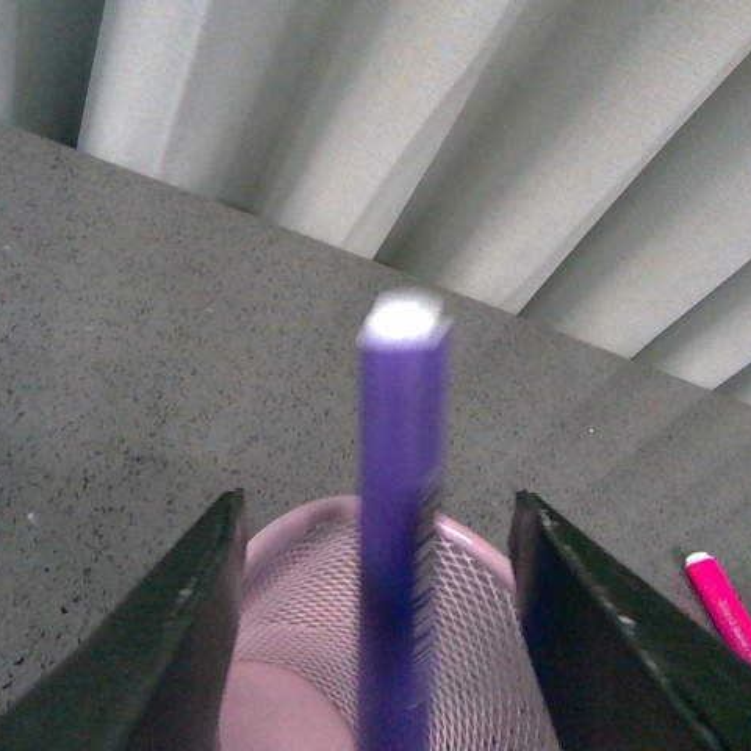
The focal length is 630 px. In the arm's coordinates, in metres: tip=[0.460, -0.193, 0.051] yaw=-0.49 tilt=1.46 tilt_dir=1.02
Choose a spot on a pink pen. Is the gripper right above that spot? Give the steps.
Pink pen: pixel (703, 570)
Where the gripper would land: (364, 523)
Gap right in the picture ≈ 0.281 m
Gap up in the picture ≈ 0.145 m, after correcting for the viewing angle (in raw pixels, the point is below the landing spot)
Picture right, in the arm's axes = (cos(yaw), sin(yaw)) = (cos(-0.49), sin(-0.49)) = (0.882, -0.471)
Picture up, in the arm's axes = (-sin(yaw), cos(yaw)) = (0.471, 0.882)
Move = gap right × picture right + gap up × picture up = 0.281 × (0.882, -0.471) + 0.145 × (0.471, 0.882) = (0.316, -0.004) m
New position = tip + move = (0.460, -0.193) + (0.316, -0.004) = (0.776, -0.197) m
Length of the move = √(0.316² + (-0.004)²) = 0.316 m
Lined up (within 0.02 m)? 0.316 ≥ 0.02, so no
